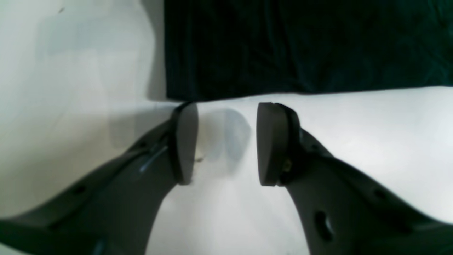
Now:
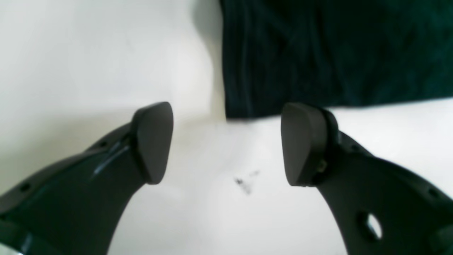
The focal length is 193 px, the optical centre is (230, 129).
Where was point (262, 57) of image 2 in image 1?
[209, 34]
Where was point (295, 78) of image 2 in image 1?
[245, 58]
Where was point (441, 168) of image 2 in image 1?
[401, 160]
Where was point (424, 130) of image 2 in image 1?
[382, 119]
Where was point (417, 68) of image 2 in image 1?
[375, 56]
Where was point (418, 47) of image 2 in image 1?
[376, 35]
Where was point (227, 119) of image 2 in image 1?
[167, 98]
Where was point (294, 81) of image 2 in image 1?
[243, 62]
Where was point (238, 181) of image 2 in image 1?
hidden
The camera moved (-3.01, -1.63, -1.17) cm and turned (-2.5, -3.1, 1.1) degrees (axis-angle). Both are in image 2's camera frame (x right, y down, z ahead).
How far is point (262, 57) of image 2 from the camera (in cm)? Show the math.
Match in image 1: (209, 34)
Lens distortion: small
Corrected for the turn = (209, 34) rotated by (2.5, 3.1, -1.1) degrees = (217, 24)
Parallax in x = 217 - 262 = -45 px
Pixels from centre = 217 - 230 = -13 px
Depth = (focal length × move right - pixels from centre × move ahead) / parallax = (193 × (-3.01) - (-13) × (-1.17)) / (-45) = (-580.93 - 15.21) / (-45) = -596.14 / (-45) = 13.2 cm
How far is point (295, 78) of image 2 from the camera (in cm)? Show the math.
Match in image 1: (245, 58)
Lens distortion: small
Corrected for the turn = (245, 58) rotated by (2.5, 3.1, -1.1) degrees = (254, 47)
Parallax in x = 254 - 295 = -41 px
Pixels from centre = 254 - 230 = 24 px
Depth = (focal length × move right - pixels from centre × move ahead) / parallax = (193 × (-3.01) - 24 × (-1.17)) / (-41) = (-580.93 - (-28.08)) / (-41) = -552.85 / (-41) = 13.5 cm
